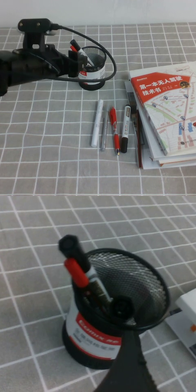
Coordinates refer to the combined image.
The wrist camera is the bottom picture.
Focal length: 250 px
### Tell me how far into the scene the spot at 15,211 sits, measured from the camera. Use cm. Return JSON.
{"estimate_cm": 40.8}

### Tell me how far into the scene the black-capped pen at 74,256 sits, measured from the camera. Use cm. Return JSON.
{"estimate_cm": 18.6}

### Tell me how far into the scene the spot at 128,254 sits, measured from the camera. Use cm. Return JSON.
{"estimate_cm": 25.7}

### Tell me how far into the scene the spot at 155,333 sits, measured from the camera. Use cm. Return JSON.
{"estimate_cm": 32.1}

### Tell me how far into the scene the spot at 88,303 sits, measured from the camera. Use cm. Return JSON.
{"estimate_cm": 20.8}

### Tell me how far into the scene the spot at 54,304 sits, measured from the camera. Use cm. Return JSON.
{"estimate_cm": 31.2}

